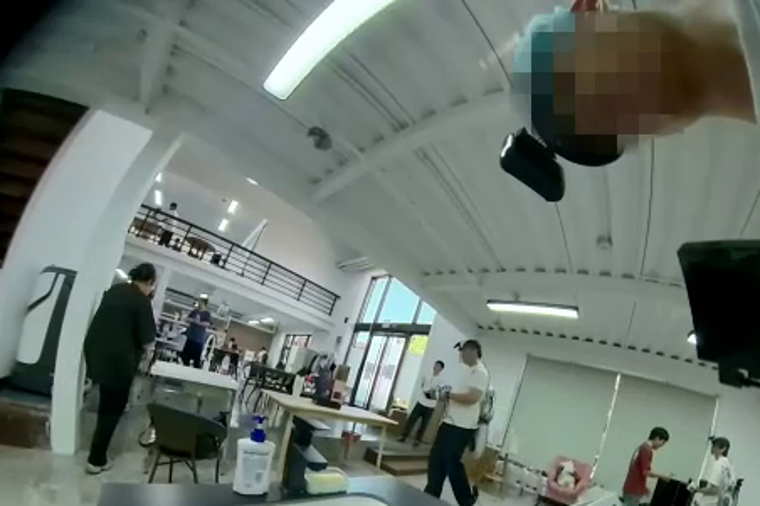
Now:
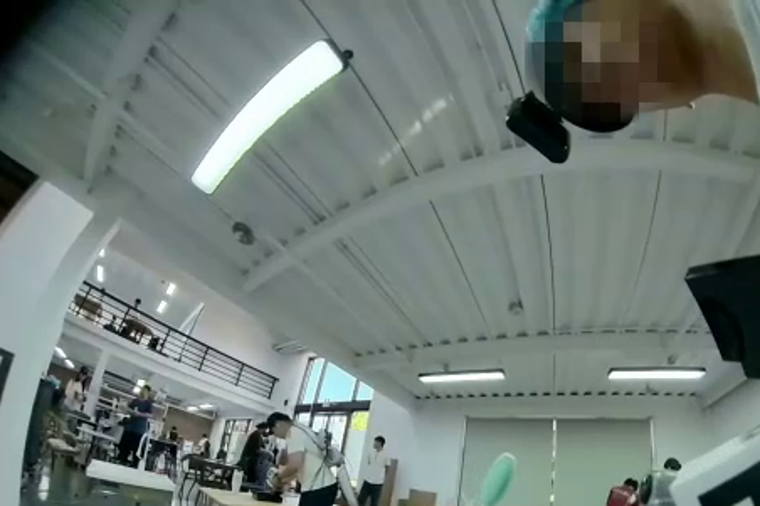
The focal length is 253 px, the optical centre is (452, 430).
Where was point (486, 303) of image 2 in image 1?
[573, 233]
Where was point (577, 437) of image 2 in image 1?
[639, 398]
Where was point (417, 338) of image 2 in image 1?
[491, 262]
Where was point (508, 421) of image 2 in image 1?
[571, 365]
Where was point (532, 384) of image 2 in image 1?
[604, 330]
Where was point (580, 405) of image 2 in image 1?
[650, 364]
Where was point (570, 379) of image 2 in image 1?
[647, 332]
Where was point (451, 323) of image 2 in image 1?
[530, 250]
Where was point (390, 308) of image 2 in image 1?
[467, 226]
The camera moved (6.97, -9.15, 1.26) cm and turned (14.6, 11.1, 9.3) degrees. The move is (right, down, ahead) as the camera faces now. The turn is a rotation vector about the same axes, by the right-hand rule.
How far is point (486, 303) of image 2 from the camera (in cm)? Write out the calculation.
Match in image 1: (573, 233)
Lens distortion: too large to triangulate
Depth by eye ~ 221.8 cm
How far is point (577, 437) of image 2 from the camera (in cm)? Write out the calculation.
Match in image 1: (639, 398)
Lens distortion: too large to triangulate
Depth by eye ~ 400.1 cm
